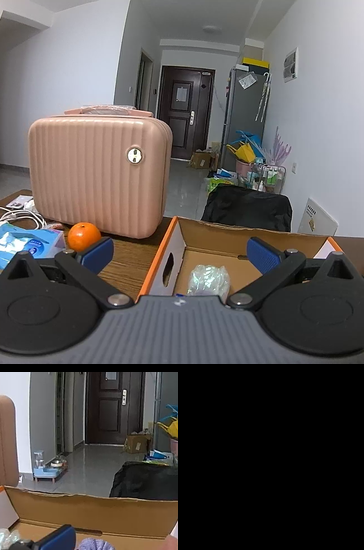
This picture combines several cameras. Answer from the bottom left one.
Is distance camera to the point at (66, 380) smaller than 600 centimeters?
Yes
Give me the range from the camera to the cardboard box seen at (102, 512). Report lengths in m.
0.375 meters
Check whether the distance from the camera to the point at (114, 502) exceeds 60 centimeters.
No
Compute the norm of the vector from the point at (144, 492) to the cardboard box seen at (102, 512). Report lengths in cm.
81.9 centimeters
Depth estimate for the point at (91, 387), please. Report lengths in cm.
463.0 centimeters
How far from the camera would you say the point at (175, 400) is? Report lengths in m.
2.680 meters
